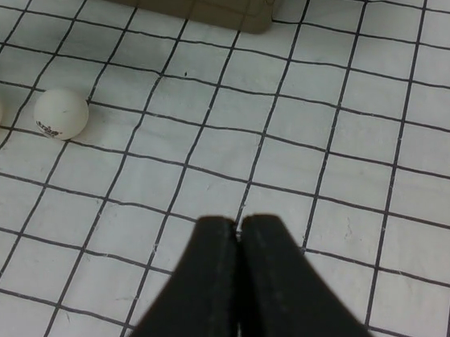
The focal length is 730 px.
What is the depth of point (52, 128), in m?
0.531
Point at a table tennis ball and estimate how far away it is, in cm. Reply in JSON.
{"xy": [59, 113], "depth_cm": 53.0}
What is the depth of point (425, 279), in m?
0.461
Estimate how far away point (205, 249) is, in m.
0.101
